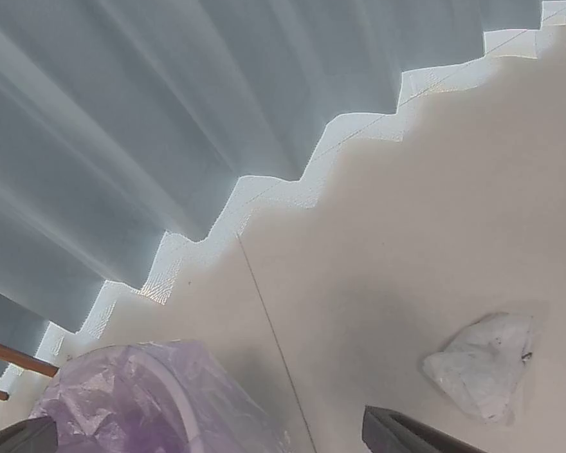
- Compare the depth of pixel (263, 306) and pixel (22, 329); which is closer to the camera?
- Pixel (263, 306).
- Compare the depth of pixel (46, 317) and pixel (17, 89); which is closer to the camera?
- Pixel (17, 89).
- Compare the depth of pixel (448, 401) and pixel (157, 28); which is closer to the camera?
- Pixel (448, 401).
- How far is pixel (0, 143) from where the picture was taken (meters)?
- Approximately 0.36 m.
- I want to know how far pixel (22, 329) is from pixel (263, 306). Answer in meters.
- Approximately 0.60 m.
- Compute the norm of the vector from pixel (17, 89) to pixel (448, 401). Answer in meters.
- Approximately 0.69 m.
